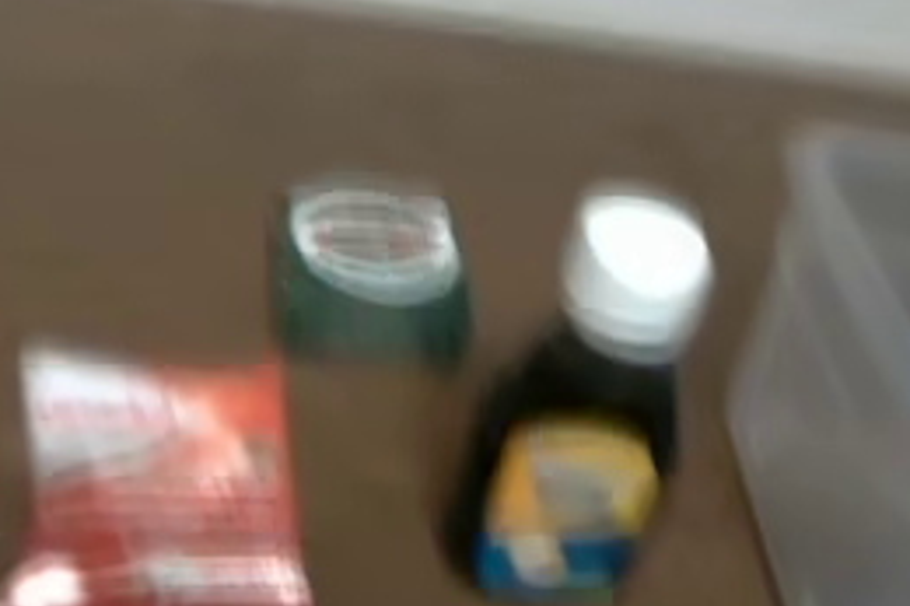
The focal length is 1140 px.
How wide is the bottle at pixel x=572, y=457, so I know how far to open the claw?
(A) 71 millimeters
(B) 25 millimeters
(C) 120 millimeters
(D) 42 millimeters
D
Do you know how wide the white cap at pixel x=642, y=271 is?
(A) 31 millimeters
(B) 45 millimeters
(C) 21 millimeters
(D) 15 millimeters
A
I'd like to know the distance between the white cap at pixel x=642, y=271 and the bottle at pixel x=572, y=457.
(A) 24 millimeters
(B) 52 millimeters
B
